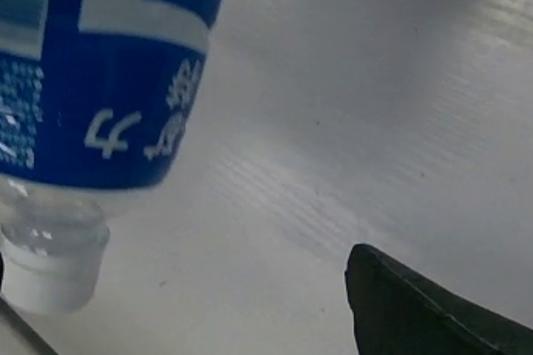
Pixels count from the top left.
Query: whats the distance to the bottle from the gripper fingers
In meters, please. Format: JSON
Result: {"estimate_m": 0.053}
